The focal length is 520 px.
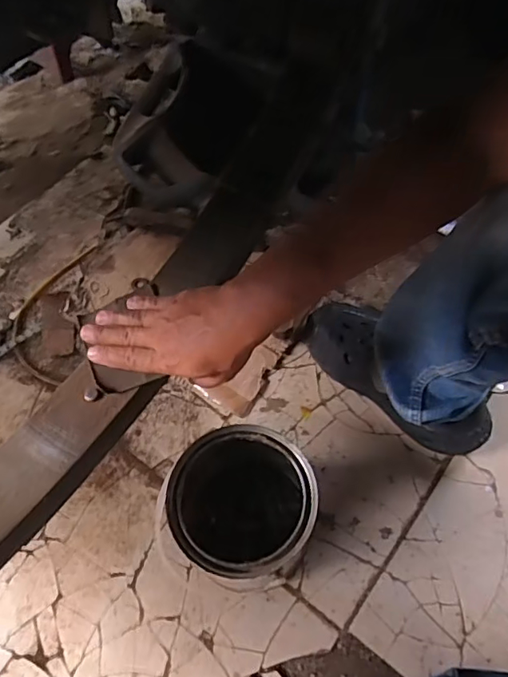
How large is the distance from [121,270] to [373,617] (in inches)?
23.80

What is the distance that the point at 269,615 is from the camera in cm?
59.6

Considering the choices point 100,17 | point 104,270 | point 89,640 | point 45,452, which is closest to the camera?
point 100,17

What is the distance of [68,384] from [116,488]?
256 millimetres

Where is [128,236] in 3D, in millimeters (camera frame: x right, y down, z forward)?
(-213, -173, 880)

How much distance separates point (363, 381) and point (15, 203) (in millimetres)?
717

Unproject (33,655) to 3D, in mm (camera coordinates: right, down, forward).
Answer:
(-249, 360, 588)

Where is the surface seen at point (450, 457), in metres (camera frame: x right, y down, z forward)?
(0.254, 0.154, 0.672)

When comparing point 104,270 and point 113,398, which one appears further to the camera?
point 104,270

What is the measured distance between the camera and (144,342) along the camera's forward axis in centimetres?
47.1

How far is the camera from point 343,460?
2.241ft

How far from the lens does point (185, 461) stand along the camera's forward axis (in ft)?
1.747

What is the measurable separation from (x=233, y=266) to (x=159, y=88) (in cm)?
55.4

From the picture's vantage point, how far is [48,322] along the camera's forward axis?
0.795 meters

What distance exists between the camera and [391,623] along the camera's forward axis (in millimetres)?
584

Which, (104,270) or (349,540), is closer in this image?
(349,540)

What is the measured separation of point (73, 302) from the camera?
2.638 feet

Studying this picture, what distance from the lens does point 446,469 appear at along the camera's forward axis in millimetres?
667

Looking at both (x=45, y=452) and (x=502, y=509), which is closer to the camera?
(x=45, y=452)

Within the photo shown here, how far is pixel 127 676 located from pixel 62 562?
149 millimetres

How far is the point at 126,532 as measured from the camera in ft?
2.148

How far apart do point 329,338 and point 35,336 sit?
0.441m

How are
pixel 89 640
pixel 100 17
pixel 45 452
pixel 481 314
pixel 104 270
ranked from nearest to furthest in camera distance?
pixel 100 17 → pixel 481 314 → pixel 45 452 → pixel 89 640 → pixel 104 270
